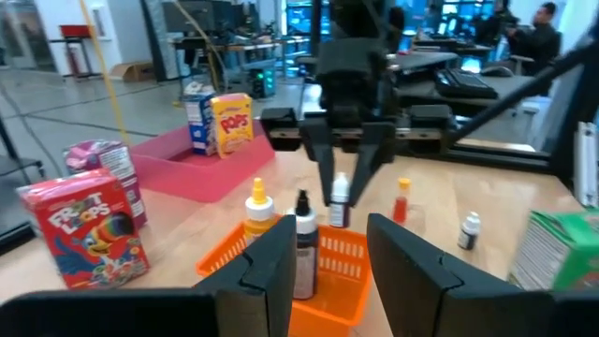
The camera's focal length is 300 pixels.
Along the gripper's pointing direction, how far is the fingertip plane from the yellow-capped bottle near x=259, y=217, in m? 0.164 metres
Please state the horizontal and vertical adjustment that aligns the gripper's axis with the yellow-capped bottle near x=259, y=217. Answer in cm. 5.2 centimetres left, 8.7 centimetres down
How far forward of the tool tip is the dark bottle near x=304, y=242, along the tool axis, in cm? 14.3 centimetres
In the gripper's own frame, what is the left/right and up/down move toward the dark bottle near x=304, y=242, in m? 0.008 metres left, 0.101 metres down
